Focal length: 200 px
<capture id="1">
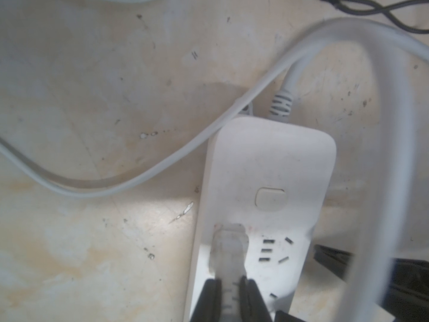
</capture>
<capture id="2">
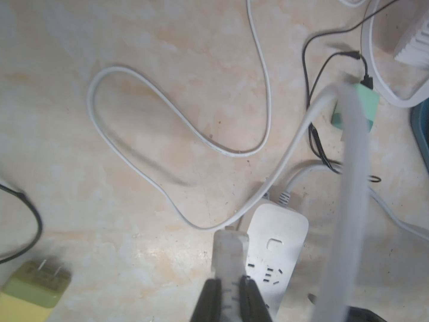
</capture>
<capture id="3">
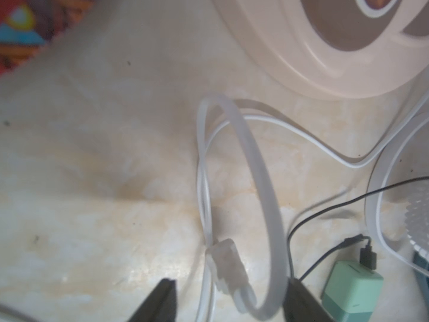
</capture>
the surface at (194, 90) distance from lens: 112 mm
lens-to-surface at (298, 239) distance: 163 mm
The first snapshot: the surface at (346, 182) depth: 150 mm
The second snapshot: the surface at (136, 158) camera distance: 196 mm
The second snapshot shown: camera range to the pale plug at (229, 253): 109 mm
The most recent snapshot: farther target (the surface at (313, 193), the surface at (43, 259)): The surface at (313, 193)
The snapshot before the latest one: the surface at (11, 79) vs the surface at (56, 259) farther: The surface at (56, 259)
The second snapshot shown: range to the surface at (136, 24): 182 mm
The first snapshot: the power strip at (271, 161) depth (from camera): 101 mm
